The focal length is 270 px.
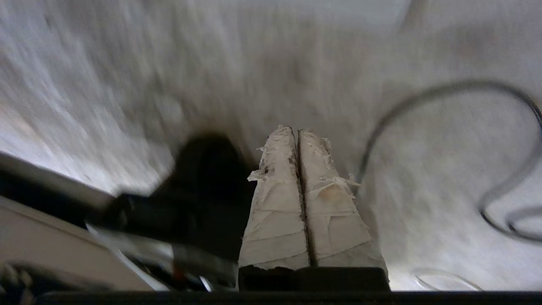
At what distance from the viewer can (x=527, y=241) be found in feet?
1.530

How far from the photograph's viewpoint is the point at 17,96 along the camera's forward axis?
683 millimetres

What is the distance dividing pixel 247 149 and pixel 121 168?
1.490ft

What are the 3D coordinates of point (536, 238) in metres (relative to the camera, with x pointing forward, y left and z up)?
(0.456, -0.453, -0.145)

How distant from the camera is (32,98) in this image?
0.667m

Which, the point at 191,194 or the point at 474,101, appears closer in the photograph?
the point at 474,101

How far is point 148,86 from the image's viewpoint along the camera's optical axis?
501mm

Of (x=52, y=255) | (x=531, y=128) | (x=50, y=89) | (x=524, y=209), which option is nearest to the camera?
(x=531, y=128)

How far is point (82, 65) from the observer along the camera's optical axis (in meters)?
0.521

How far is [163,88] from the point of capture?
492mm

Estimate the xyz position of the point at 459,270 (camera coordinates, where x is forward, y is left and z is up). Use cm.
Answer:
(59.9, -42.4, -26.3)

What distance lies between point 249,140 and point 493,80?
1.195 ft

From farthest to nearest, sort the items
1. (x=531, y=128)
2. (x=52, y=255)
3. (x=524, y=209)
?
(x=52, y=255) > (x=524, y=209) > (x=531, y=128)

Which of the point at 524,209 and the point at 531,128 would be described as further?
the point at 524,209

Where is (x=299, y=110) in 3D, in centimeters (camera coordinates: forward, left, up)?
(42.6, -4.5, 6.7)

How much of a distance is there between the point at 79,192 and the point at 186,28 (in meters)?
0.958

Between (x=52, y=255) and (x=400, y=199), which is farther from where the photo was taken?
(x=52, y=255)

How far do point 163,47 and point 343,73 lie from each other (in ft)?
0.917

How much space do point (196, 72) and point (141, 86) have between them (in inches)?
5.48

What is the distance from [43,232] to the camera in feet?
3.319

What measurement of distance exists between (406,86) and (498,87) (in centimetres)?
9.6

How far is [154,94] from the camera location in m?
0.511

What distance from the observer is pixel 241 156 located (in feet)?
1.823
